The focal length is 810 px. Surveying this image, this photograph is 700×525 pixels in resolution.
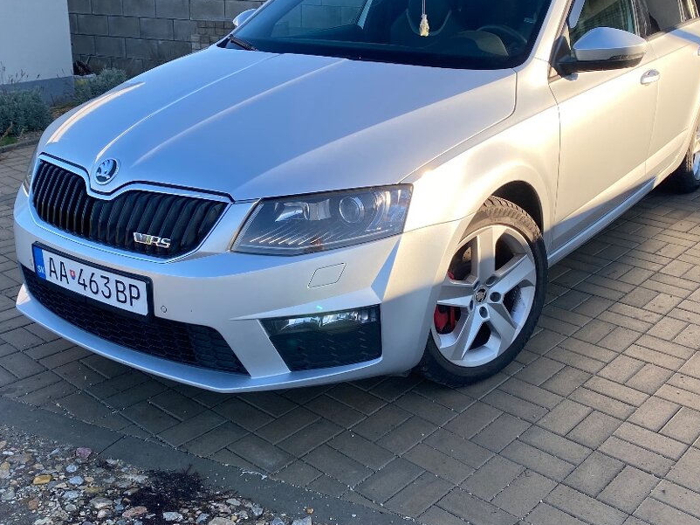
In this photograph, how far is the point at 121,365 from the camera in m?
3.74

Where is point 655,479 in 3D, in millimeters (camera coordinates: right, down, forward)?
(1090, 771, 2871)

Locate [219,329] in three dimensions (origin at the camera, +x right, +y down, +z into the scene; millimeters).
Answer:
(-442, 228, 2780)

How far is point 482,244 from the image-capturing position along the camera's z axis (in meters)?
3.22

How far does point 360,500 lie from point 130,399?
3.88 feet

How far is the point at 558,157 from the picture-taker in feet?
11.8

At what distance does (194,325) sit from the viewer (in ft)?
9.22

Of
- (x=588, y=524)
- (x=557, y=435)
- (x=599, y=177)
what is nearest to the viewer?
(x=588, y=524)

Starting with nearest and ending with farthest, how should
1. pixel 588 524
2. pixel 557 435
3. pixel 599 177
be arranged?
pixel 588 524 → pixel 557 435 → pixel 599 177

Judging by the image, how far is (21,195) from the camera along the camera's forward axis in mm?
3482

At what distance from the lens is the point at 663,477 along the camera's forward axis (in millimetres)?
2880

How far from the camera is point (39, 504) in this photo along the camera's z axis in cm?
280

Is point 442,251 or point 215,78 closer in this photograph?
point 442,251

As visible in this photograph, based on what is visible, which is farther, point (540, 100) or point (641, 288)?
point (641, 288)

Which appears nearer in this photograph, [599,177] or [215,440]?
[215,440]

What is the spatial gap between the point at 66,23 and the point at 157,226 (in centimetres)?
810

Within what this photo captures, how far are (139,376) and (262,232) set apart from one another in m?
1.25

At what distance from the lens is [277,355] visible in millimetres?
2847

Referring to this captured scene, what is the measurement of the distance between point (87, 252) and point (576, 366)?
2.14 metres

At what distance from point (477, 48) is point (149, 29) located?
7.70 meters

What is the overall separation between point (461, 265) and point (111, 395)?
1.57 metres

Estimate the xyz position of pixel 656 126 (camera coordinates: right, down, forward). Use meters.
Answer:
(1.80, -0.80, 4.70)

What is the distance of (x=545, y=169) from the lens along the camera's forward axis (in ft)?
11.5
